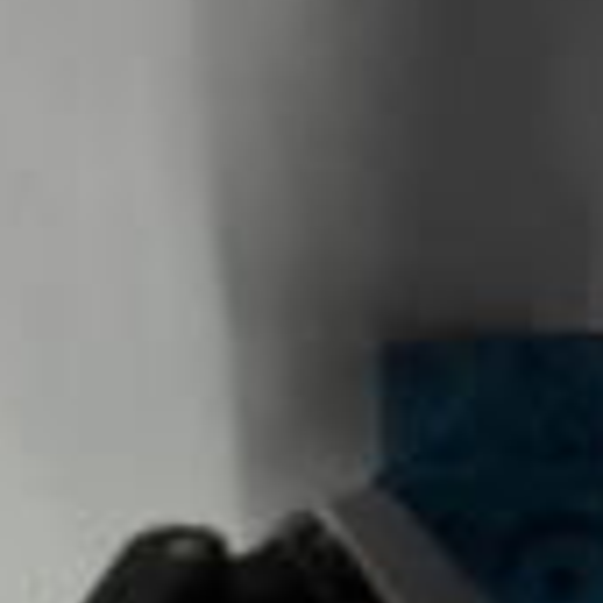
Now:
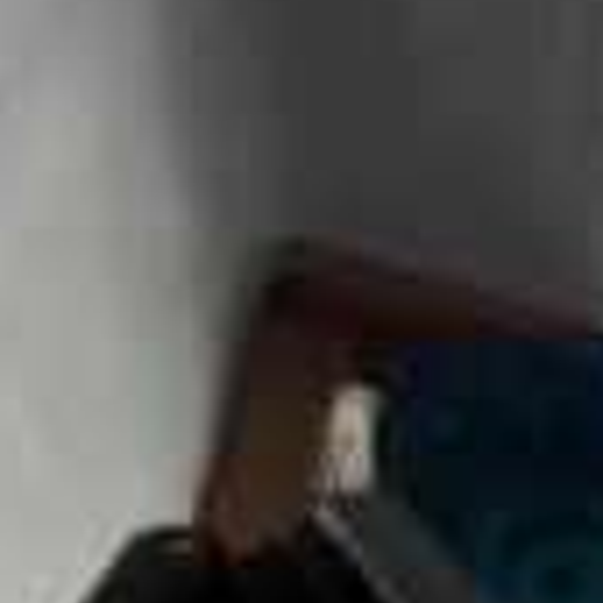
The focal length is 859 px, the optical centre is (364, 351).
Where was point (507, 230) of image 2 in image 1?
out of view
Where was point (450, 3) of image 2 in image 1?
out of view
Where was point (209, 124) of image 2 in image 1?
out of view
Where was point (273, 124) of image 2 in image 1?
out of view
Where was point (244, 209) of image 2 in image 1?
out of view
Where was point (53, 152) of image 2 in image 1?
out of view
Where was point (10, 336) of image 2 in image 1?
out of view
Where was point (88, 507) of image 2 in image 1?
out of view
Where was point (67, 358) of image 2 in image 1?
out of view
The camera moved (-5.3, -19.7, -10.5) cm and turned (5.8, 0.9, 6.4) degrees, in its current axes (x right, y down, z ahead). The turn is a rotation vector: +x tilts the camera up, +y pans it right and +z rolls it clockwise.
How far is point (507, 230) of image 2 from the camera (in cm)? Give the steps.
In image 1: out of view, so can't triangulate
Depth ≈ 21.0 cm
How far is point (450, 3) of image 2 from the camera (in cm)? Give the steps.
In image 1: out of view, so can't triangulate
Depth ≈ 19.5 cm
